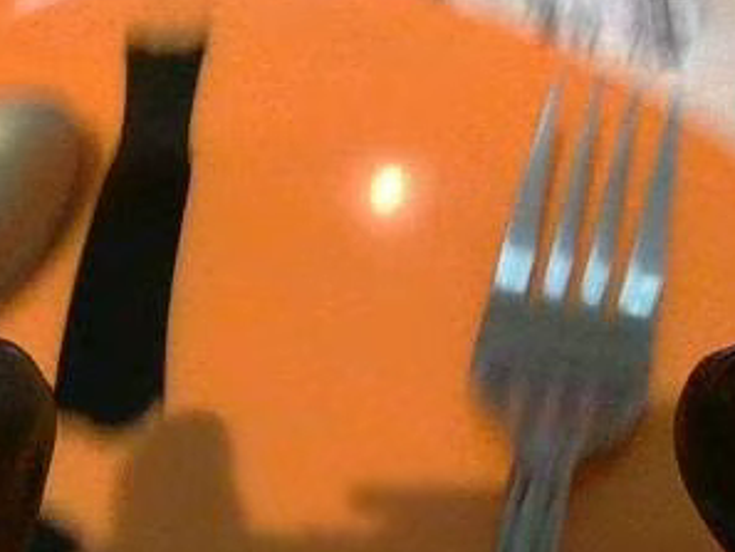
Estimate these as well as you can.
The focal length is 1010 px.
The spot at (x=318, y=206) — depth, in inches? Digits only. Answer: 7
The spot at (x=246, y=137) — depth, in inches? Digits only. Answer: 7
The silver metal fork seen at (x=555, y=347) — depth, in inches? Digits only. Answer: 6
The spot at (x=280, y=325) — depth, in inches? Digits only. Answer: 6
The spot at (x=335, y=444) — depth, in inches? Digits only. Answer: 5
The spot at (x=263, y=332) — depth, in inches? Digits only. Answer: 6
